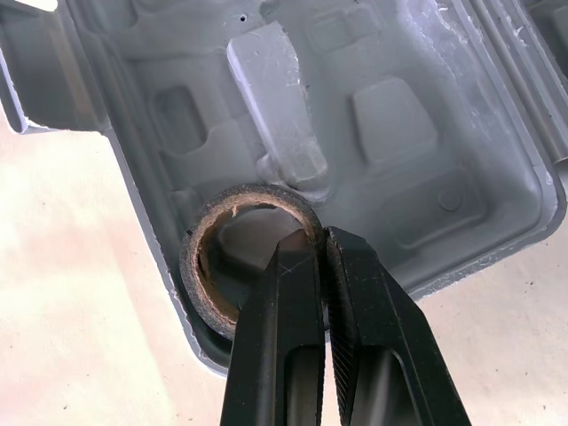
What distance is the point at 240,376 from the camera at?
2.2 inches
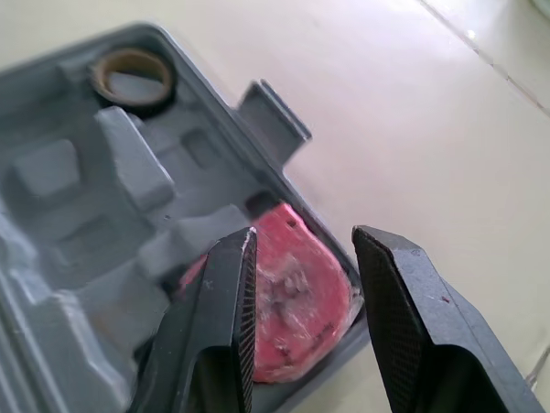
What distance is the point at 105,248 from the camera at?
6.1 inches
